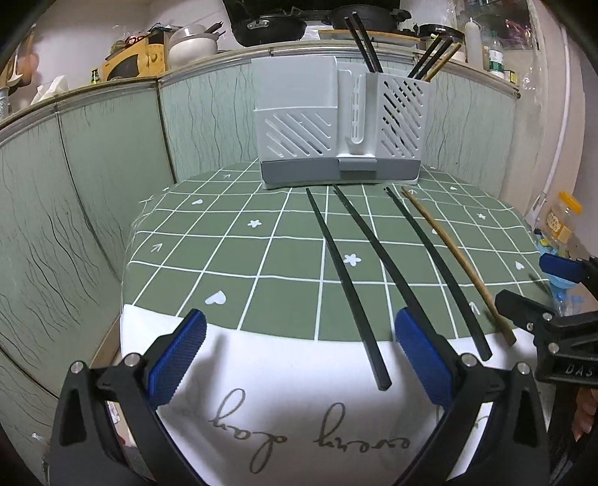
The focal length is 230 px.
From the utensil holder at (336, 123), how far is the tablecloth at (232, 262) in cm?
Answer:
21.1 cm
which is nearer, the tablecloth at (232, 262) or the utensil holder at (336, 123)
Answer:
the tablecloth
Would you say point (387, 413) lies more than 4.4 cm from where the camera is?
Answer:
yes
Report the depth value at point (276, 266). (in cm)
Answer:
18.3 cm
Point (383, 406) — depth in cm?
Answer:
9.4 cm
